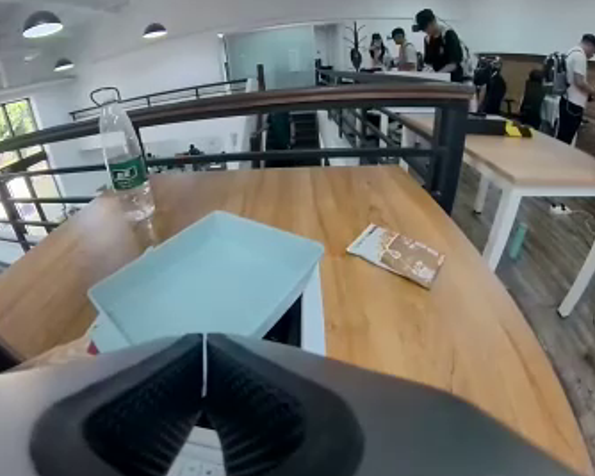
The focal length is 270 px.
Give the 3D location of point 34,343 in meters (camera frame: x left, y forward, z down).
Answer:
(0.382, 0.276, 0.185)

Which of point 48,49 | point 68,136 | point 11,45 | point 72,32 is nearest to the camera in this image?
point 68,136

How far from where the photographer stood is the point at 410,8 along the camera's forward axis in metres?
4.664

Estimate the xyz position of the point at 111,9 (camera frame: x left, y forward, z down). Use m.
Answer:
(3.399, 3.290, -4.597)

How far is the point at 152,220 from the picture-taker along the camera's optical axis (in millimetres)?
588

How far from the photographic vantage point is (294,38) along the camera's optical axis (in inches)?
200.59

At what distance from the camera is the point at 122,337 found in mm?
188

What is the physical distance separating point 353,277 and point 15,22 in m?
6.771

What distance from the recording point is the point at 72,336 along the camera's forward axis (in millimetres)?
304

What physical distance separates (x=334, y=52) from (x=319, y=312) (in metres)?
6.662

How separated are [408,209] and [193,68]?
6119mm

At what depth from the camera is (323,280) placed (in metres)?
0.447

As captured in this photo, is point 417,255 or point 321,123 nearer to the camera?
point 417,255

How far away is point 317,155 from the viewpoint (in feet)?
3.161

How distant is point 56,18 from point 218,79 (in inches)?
154.41

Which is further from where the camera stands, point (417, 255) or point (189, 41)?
point (189, 41)

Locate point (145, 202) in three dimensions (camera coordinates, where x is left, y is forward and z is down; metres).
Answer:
(0.365, 0.574, -0.081)

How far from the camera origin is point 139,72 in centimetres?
462.3

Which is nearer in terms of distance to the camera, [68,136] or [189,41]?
[68,136]

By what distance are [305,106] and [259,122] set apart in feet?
14.845

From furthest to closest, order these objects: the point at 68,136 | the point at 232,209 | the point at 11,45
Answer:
the point at 11,45 → the point at 68,136 → the point at 232,209

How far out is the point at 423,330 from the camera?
0.372 meters

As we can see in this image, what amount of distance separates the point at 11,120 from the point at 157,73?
354.5cm
